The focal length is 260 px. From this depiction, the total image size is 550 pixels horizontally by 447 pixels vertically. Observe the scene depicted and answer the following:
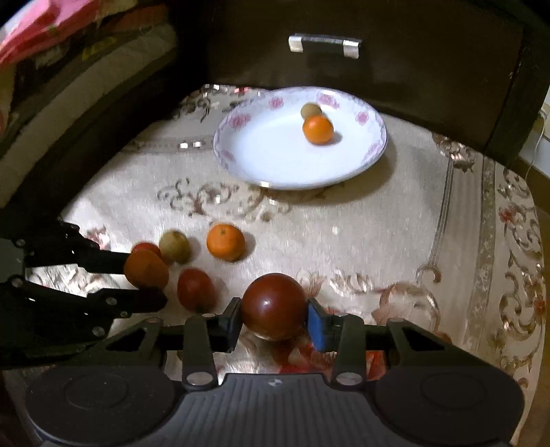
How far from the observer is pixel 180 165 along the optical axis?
0.926ft

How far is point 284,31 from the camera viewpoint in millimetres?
245

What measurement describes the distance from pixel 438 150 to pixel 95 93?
472 millimetres

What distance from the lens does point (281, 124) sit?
0.934 feet

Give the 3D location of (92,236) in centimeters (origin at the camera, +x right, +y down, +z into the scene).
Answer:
(-21.5, -0.7, 24.1)

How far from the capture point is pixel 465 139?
23.3 centimetres

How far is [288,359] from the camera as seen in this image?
0.160 meters

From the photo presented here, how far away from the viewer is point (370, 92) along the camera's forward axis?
265 millimetres

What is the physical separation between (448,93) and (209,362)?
0.327 metres

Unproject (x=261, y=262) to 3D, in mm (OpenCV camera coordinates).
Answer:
(-12, 16, 204)

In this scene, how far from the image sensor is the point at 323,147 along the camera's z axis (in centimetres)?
25.6

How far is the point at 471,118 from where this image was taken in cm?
20.7

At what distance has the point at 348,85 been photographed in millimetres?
274

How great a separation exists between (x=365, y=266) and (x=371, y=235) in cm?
2.9

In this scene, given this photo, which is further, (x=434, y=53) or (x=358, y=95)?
(x=358, y=95)

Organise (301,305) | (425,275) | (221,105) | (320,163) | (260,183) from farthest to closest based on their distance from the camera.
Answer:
(221,105) → (320,163) → (260,183) → (425,275) → (301,305)

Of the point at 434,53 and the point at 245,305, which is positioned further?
the point at 434,53

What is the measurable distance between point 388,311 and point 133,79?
0.469 m

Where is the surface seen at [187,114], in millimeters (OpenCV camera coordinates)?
(-140, -202, 349)

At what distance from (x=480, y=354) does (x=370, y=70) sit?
1.022 feet

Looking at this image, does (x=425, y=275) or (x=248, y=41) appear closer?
(x=425, y=275)

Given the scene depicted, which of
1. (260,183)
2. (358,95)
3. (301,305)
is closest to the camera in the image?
(301,305)

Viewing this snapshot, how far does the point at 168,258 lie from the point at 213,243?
46mm
